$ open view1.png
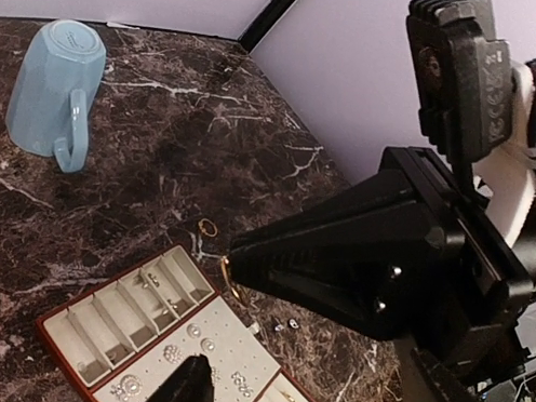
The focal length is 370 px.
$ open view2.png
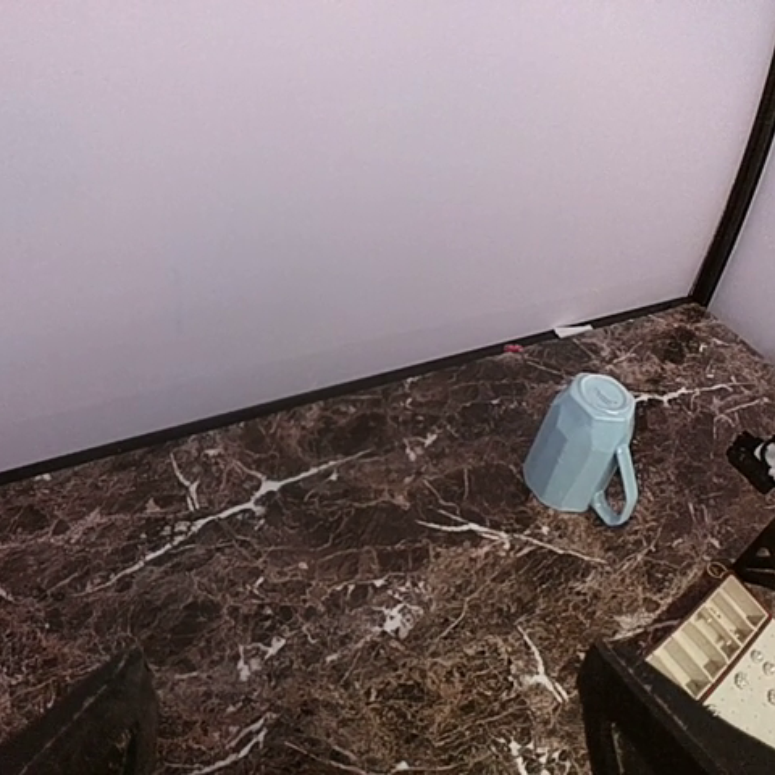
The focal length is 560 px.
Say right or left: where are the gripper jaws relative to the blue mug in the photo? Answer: left
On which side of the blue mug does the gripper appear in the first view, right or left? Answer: right
